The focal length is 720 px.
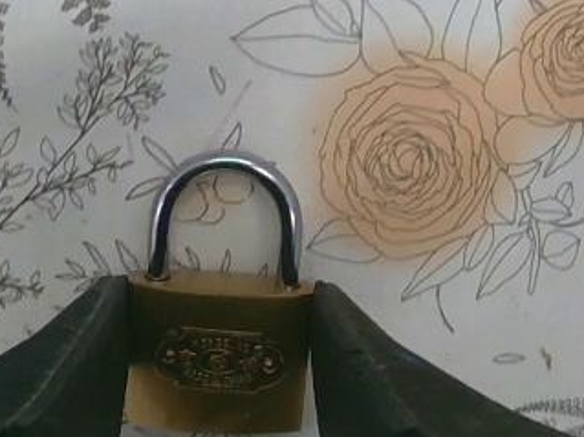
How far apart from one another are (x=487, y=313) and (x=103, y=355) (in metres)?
0.09

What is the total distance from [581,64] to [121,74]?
0.10m

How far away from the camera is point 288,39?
143mm

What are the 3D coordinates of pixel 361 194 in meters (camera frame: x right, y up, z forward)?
(0.014, 0.005, 0.154)

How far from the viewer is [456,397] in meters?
0.09

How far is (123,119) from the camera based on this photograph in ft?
0.46

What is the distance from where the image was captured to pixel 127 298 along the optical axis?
0.460 ft

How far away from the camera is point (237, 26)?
0.461 ft

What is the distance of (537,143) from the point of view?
159mm

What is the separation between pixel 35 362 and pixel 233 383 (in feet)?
0.18

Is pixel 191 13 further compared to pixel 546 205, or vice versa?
pixel 546 205

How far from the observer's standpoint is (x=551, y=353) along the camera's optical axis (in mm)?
173

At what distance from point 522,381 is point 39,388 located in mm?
122

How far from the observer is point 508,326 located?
0.17 meters

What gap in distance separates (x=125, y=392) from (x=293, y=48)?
0.251 ft

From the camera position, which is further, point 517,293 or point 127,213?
point 517,293

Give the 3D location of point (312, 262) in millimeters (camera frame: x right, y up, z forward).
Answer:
(4, -9, 156)

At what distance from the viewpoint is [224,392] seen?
14.4cm

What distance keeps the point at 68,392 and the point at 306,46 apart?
3.32 inches

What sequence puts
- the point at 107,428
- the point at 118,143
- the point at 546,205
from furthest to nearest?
the point at 546,205 > the point at 118,143 > the point at 107,428

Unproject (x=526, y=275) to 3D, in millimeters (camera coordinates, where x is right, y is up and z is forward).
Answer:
(52, -13, 166)

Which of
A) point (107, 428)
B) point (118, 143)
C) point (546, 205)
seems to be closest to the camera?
point (107, 428)

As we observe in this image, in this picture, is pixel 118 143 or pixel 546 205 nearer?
pixel 118 143
